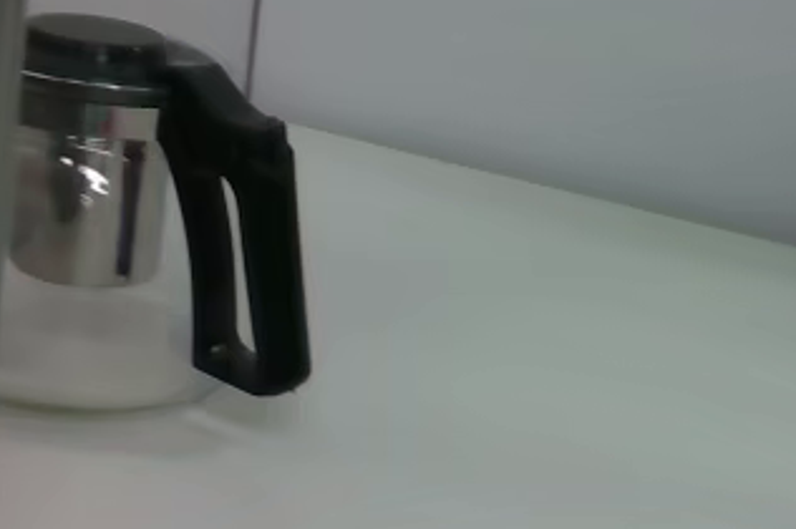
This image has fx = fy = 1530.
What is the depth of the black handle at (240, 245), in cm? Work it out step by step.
Actual span ≈ 10.9 cm
Endpoints: (213, 62), (263, 393)
Span in pixels = √((263 − 213)² + (393 − 62)²) = 335 px
Distance from the camera = focal length × actual span ÷ span in pixels = 1530 × 10.9 ÷ 335 = 49.8 cm
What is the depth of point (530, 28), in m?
0.892
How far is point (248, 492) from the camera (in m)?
0.489
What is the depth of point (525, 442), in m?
0.558
